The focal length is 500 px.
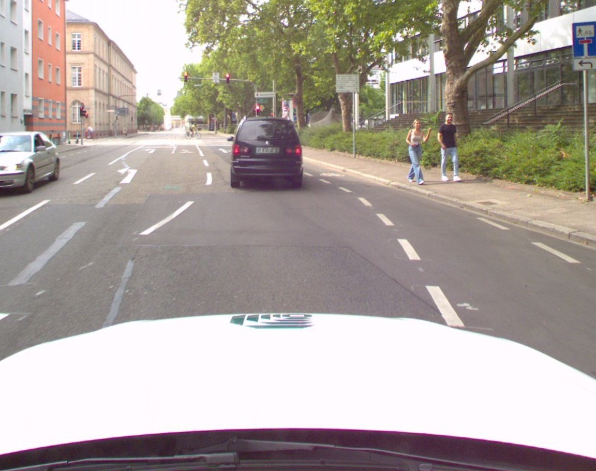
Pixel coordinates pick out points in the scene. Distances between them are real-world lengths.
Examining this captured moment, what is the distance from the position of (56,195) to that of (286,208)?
537 centimetres

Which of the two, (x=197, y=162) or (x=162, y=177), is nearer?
(x=162, y=177)

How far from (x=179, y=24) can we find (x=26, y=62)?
33.9ft

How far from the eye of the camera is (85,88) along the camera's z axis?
5511cm

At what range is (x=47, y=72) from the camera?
34.4m

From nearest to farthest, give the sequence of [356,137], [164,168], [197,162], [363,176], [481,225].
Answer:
[481,225]
[363,176]
[164,168]
[197,162]
[356,137]

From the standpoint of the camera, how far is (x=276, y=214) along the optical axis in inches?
341

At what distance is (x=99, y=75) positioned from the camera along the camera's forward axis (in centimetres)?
6005

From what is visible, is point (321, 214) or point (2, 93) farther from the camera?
point (2, 93)

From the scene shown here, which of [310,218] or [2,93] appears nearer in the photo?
[310,218]

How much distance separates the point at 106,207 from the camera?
30.3 feet

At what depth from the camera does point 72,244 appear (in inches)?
254

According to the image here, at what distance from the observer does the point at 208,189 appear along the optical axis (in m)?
11.8

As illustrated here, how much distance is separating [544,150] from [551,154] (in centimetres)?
50

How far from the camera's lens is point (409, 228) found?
7734 millimetres

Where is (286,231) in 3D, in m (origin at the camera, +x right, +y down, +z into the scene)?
(-0.19, -0.08, 7.40)

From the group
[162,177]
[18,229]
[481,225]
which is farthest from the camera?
[162,177]

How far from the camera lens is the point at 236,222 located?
7896 mm

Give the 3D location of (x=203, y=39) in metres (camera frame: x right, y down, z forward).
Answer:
(-5.70, -11.51, 28.20)

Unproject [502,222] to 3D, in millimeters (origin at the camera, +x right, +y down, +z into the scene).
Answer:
(3230, -247, 8406)

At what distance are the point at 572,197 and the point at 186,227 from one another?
23.8 ft

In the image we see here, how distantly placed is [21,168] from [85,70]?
50.5 metres

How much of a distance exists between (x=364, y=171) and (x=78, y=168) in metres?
10.2
